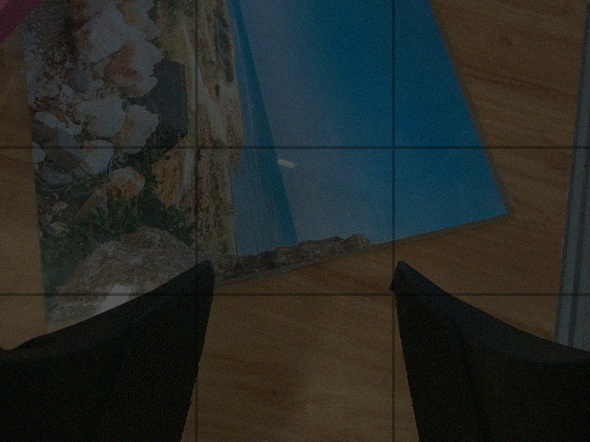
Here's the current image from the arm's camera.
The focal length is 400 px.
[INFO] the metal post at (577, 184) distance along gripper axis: 0.21 meters
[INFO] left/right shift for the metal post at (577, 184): right 0.27 meters
